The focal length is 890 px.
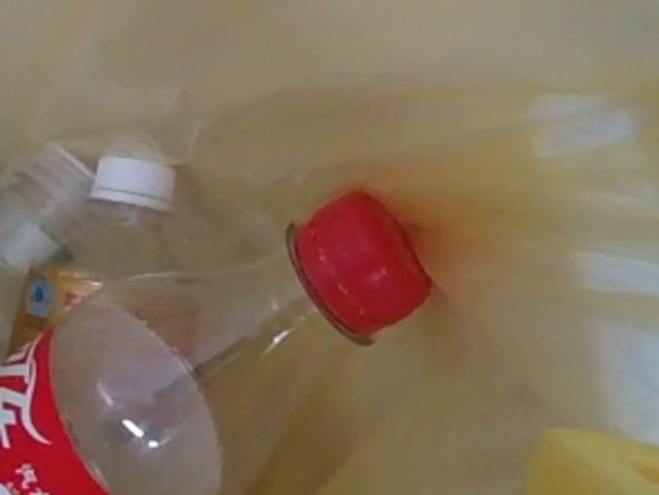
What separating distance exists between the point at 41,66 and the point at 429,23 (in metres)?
0.14

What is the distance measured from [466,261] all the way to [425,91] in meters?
0.03

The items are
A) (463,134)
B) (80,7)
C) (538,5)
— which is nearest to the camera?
(538,5)

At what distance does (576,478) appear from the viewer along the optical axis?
9.0 centimetres

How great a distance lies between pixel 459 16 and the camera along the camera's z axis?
0.15m

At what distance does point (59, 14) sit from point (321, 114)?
3.25 inches

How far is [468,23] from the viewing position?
0.506ft

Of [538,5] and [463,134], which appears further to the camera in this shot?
[463,134]

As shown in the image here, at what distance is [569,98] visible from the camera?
142 millimetres

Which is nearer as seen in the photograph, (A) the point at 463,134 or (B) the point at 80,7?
(A) the point at 463,134

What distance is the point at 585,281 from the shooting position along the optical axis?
0.15 metres

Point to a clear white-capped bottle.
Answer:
[118,204]

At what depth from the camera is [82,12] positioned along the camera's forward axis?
23.1 centimetres

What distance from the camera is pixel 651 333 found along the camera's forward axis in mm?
138

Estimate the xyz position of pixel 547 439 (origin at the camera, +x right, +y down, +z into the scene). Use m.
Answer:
(0.021, 0.019, 0.096)

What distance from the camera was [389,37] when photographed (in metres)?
0.17

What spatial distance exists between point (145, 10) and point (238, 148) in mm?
49

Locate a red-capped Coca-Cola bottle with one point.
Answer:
(113, 435)

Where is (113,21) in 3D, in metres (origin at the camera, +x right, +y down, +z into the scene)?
(-0.058, -0.061, 0.232)
